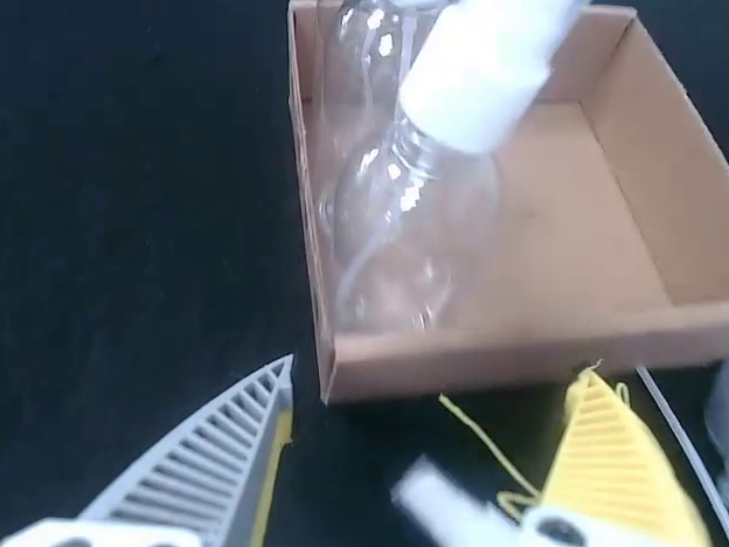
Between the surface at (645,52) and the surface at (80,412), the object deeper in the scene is the surface at (645,52).
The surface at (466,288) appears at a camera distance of 0.22 m.
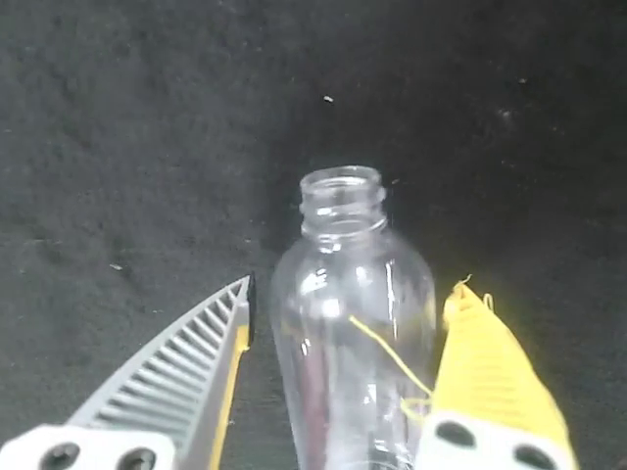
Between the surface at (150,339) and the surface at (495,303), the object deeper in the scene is the surface at (150,339).
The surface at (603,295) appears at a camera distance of 0.13 m.
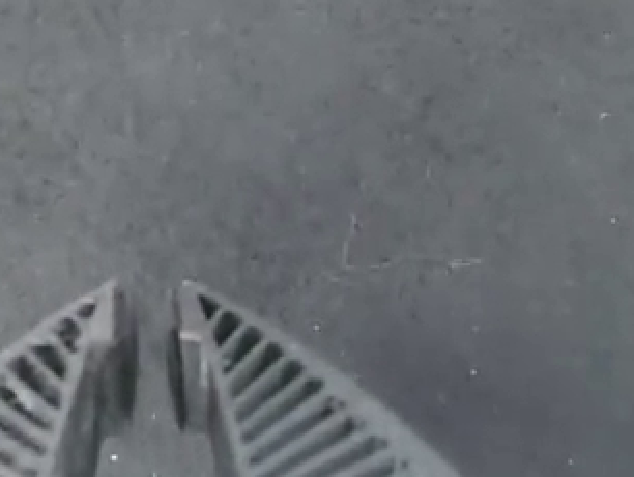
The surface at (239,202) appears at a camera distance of 0.18 m.
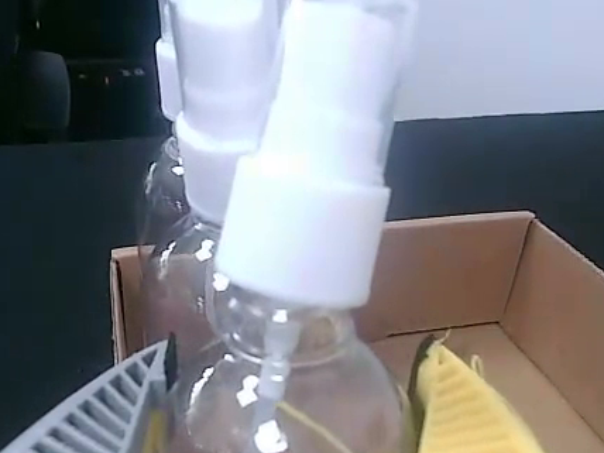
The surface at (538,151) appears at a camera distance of 0.50 m.
